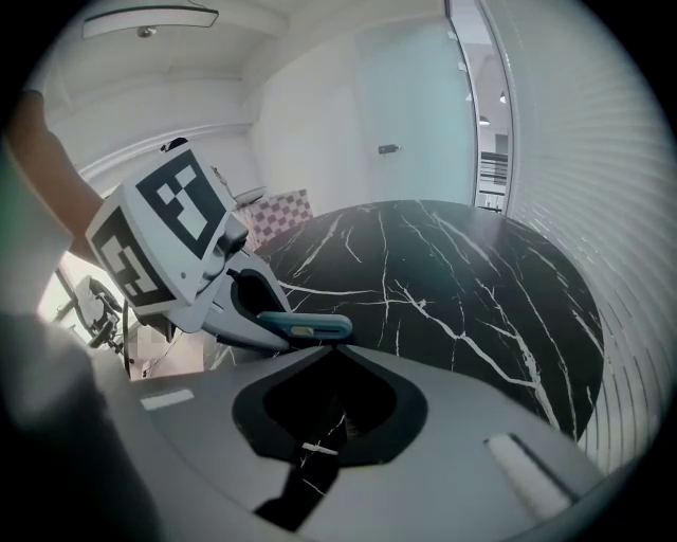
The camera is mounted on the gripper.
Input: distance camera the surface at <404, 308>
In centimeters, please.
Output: 18.7 centimeters from the camera.
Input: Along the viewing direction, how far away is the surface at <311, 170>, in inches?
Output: Estimated at 78.9 inches.
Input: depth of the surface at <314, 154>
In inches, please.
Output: I'd say 72.0 inches.
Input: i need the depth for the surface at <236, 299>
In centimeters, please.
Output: I'd say 12.7 centimeters.
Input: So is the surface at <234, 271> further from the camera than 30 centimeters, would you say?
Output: no
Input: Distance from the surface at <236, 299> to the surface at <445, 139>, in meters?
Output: It comes to 1.890 meters.
